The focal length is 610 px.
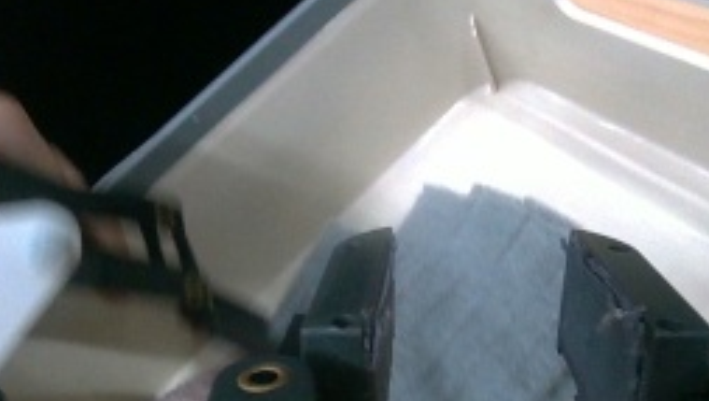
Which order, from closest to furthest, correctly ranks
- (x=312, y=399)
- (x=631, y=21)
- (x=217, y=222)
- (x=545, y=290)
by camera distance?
(x=312, y=399) < (x=545, y=290) < (x=217, y=222) < (x=631, y=21)

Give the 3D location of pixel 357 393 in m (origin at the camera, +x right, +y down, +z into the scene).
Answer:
(0.000, 0.025, 0.076)

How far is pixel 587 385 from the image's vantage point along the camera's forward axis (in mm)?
91

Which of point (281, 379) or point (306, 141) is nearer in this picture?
point (281, 379)

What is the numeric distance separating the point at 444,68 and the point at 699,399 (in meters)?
0.227

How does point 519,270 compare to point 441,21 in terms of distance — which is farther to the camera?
point 441,21

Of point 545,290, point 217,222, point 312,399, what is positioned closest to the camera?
point 312,399

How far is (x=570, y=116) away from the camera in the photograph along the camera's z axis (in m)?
0.260

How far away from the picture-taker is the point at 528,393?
183 mm

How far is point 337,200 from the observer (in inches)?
11.06

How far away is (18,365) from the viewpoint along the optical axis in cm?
22.7

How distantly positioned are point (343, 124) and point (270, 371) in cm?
19.9

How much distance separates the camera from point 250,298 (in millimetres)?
276

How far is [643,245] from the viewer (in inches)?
8.44

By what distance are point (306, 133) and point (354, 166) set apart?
0.103ft

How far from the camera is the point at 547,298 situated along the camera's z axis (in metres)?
0.196

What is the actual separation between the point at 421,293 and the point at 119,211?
0.102m

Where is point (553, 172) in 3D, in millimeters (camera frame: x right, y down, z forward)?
(83, -12, 249)

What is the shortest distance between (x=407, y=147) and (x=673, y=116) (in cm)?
11.8

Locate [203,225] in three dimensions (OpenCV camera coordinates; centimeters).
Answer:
(-5.9, 1.0, 24.9)

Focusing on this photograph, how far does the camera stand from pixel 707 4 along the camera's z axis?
0.169 meters

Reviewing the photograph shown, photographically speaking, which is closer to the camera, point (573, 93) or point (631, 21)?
point (573, 93)

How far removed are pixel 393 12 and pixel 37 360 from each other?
0.190 m
